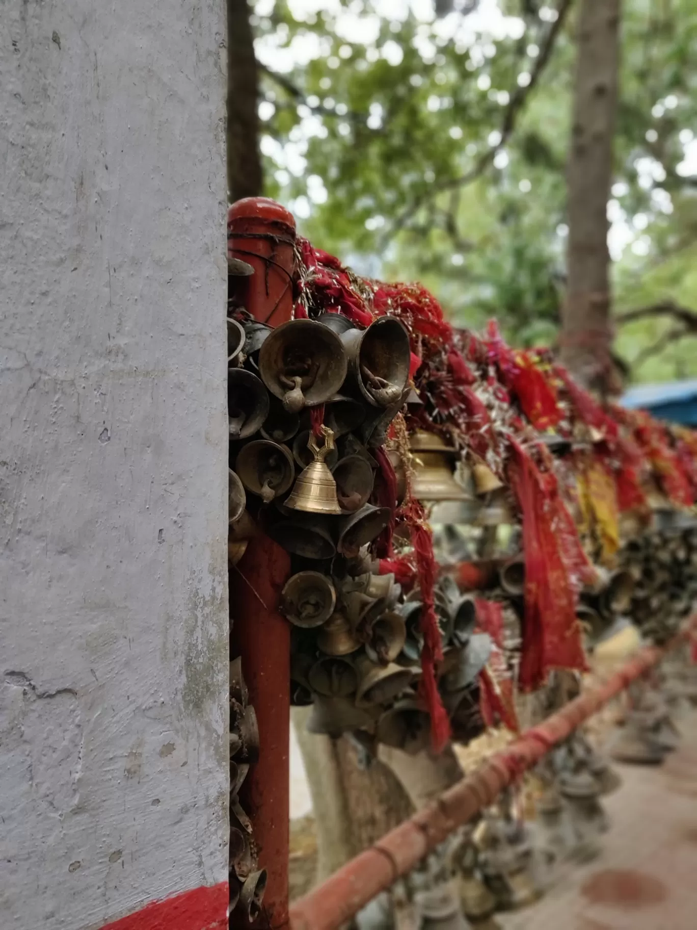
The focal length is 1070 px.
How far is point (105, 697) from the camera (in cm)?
84.4
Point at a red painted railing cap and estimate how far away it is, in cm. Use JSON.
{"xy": [259, 211], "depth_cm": 105.9}
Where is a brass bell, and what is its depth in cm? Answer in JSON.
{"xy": [302, 364], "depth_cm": 98.5}
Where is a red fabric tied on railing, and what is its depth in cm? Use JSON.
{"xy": [545, 575], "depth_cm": 152.5}
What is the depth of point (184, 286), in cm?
90.6
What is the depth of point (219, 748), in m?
0.914
